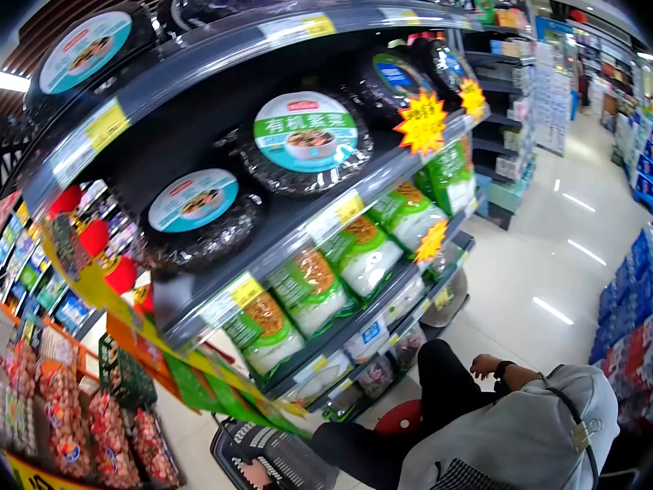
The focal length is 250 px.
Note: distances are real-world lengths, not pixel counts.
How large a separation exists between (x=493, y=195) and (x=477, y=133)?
0.455 m

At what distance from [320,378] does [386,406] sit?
544 millimetres

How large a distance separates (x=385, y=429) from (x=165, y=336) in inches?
28.42

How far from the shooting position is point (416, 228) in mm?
614

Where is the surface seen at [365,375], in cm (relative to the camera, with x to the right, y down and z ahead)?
(14.8, 48.4, 84.0)

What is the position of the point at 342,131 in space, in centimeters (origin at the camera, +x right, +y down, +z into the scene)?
(2.3, -16.6, 34.2)

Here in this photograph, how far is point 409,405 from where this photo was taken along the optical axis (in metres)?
0.667

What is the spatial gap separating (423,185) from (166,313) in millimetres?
696

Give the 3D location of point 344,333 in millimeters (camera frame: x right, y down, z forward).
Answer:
(39, 196, 536)

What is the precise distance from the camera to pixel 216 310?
0.936 ft

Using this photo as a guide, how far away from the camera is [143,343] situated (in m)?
0.208

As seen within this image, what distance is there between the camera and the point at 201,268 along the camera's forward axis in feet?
1.067

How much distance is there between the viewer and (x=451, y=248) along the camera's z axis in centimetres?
80.2

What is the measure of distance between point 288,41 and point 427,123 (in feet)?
0.978

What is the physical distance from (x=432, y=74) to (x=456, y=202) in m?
0.354

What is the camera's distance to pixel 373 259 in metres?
0.569

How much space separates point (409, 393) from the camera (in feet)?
3.205

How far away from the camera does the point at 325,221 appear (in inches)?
13.39
